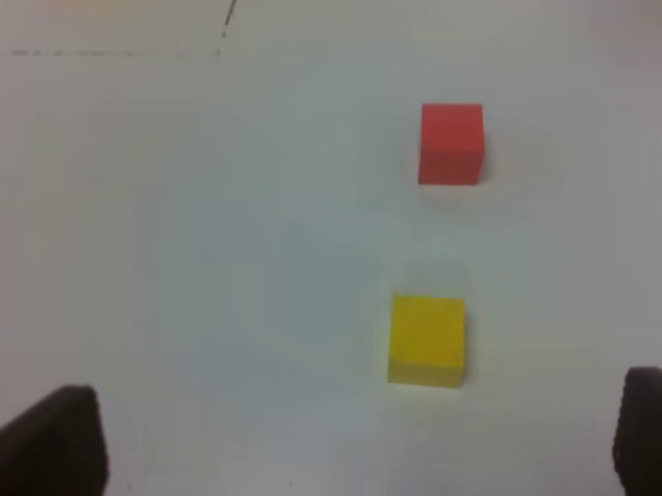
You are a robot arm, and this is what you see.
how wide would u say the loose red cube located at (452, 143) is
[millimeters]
41mm.
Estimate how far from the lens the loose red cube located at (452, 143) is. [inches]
16.0in.
